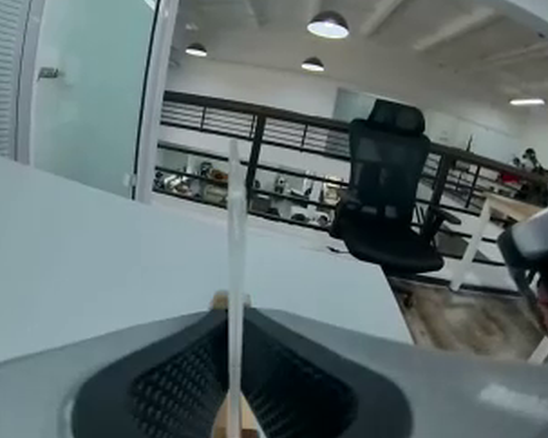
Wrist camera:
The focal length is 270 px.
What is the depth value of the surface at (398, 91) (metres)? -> 5.285
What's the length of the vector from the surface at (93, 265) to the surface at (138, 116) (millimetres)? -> 1633
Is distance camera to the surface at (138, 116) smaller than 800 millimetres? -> no
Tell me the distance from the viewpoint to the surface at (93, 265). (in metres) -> 0.252
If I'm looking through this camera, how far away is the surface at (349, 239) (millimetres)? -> 1325
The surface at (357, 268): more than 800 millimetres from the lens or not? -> no
